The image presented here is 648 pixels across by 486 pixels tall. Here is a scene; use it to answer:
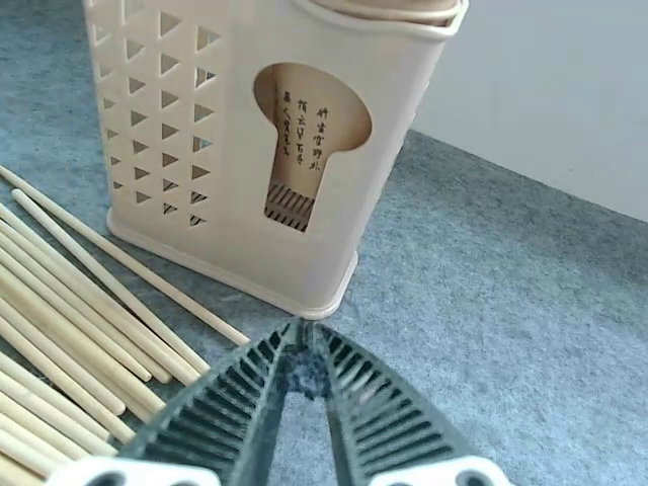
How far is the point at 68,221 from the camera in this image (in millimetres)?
251

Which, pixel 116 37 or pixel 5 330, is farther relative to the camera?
pixel 5 330

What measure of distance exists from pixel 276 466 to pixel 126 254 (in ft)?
0.439

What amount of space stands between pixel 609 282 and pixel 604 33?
0.636 feet

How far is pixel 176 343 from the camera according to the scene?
21.6 cm

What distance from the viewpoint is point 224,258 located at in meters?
0.240

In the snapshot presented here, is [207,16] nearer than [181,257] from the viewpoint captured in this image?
Yes

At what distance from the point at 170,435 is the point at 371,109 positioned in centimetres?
12.6

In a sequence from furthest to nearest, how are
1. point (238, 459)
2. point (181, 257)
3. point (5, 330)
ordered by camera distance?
point (181, 257)
point (5, 330)
point (238, 459)

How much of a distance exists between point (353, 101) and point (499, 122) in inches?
11.69

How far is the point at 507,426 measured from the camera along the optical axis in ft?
0.771

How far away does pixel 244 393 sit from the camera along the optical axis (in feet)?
0.314

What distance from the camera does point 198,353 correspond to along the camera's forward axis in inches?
8.63

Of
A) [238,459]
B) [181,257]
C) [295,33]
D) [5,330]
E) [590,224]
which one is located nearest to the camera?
[238,459]

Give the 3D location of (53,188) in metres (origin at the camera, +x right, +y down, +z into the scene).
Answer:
(-0.167, -0.032, 0.271)

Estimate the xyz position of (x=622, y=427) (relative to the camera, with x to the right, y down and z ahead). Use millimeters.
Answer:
(159, 102, 253)

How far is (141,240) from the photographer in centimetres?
24.7

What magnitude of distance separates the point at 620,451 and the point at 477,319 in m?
0.099

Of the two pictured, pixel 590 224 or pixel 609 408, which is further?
pixel 590 224

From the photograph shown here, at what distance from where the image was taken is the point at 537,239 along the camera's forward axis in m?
0.367

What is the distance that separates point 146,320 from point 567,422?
226mm

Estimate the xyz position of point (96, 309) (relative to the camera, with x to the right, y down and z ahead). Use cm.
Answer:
(-11.3, 3.1, 21.7)

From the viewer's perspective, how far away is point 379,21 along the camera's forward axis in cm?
14.7
